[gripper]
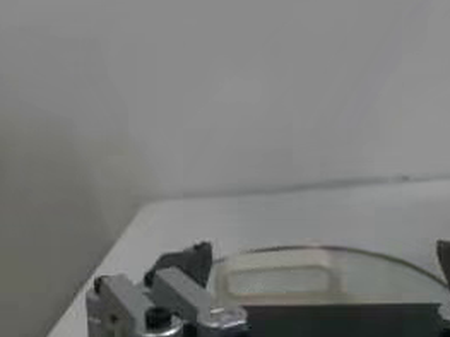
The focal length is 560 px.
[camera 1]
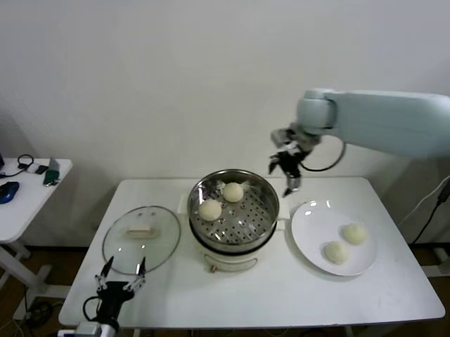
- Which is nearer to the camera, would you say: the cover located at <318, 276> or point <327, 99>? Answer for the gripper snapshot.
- The cover located at <318, 276>
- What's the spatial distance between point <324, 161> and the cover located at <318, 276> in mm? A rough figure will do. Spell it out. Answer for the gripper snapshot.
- Three hundred seven millimetres
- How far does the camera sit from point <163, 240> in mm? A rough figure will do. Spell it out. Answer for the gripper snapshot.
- Six hundred ten millimetres
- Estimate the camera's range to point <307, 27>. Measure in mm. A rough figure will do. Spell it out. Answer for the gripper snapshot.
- Six hundred thirty-eight millimetres
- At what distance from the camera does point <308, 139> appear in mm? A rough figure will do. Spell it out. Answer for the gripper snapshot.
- Six hundred eighty-one millimetres
